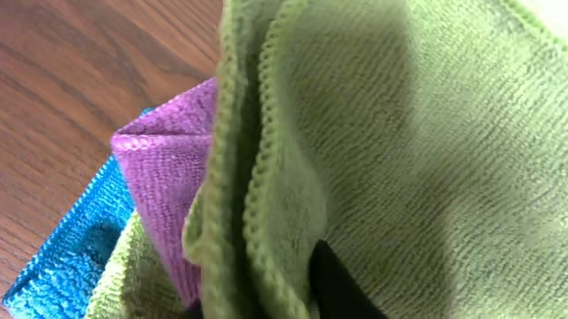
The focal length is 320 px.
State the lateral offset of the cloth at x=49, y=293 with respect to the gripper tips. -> 0.078 meters left
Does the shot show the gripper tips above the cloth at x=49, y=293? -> yes
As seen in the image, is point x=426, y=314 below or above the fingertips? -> below
